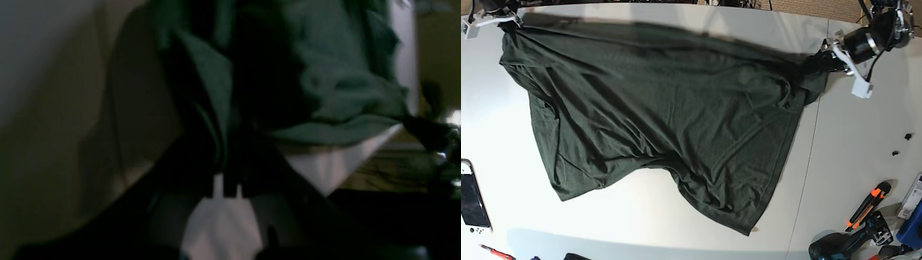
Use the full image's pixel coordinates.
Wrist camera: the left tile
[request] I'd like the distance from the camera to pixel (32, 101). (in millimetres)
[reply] ~80mm
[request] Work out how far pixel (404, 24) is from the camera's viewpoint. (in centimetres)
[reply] ~75.2cm
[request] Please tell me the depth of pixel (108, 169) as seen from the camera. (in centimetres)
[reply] ~9.9cm
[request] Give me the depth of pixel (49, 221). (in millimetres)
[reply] ~84mm
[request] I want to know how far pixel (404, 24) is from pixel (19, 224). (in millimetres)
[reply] ~1026mm
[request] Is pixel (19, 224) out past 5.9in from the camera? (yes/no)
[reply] no
